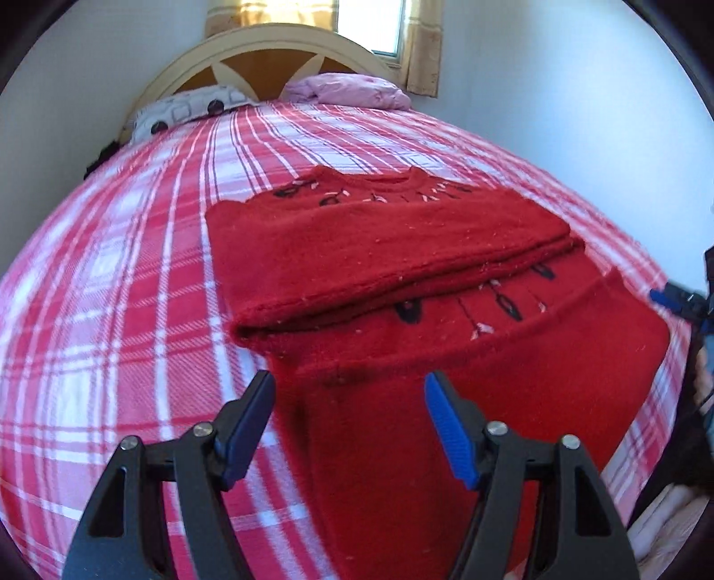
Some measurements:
If I'm looking through this camera, how far away is the bed near (134, 277) (cm)?
19.0 cm.

Which is nearer to the camera, would you say: point (546, 279) or the sweater near (402, 277)?
The sweater near (402, 277).

Point (216, 260) and point (166, 429): which one is nearer to the camera?
Point (166, 429).

Does the camera see point (454, 233) at a greater distance than point (173, 126)? Answer yes or no.
No.

Estimate the distance from the camera to point (392, 452). Give it in cm.
11.2 cm.

How far does the bed near (134, 277) sit from the sweater near (402, 277) (cm)?
22.9 cm.

How far is point (392, 452) to point (534, 422) (cm)?
8.8 cm.

